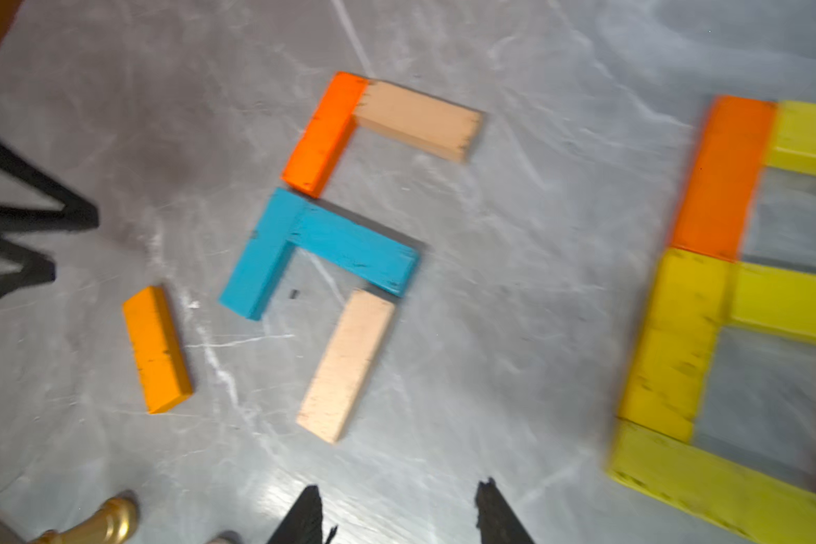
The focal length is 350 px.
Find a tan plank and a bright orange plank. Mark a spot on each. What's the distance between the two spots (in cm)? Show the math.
Tan plank: pixel (350, 352), depth ≈ 22.2 cm
Bright orange plank: pixel (166, 384), depth ≈ 24.9 cm
Offset in the image plane ≈ 13.7 cm
Depth offset = 24.9 - 22.2 = 2.7 cm
Total distance = √(offset in the image plane² + depth offset²) = √(13.7² + 2.7²) = 14.0 cm
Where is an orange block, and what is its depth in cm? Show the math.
Pixel: (315, 154)
Opposite edges: (297, 189), (357, 76)
Apparent size = √((357 - 297)² + (189 - 76)²) = 128 px
Actual size ≈ 9.1 cm
Distance from the camera = focal length · actual size / apparent size = 350 · 9.1 / 128 = 24.9 cm
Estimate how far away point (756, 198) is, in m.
0.197
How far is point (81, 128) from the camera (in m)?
0.343
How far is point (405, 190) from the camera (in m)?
0.250
